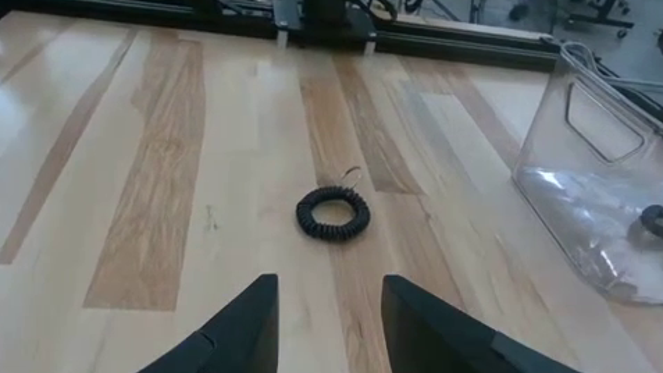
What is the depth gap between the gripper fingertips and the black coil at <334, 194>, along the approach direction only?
~0.204 metres

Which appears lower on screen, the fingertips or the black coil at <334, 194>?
the fingertips

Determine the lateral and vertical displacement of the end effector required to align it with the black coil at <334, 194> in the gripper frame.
right: 0.019 metres, down: 0.041 metres

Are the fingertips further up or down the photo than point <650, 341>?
up

